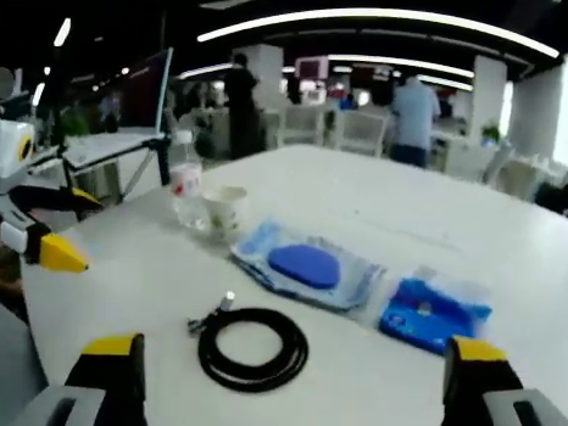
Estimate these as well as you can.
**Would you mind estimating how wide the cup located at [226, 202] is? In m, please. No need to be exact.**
0.06 meters.

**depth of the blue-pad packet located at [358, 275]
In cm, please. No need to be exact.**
33 centimeters.

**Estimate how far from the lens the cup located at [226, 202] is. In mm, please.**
379 millimeters.

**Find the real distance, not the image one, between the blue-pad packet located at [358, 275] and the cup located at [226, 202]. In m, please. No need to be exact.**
0.22 meters.

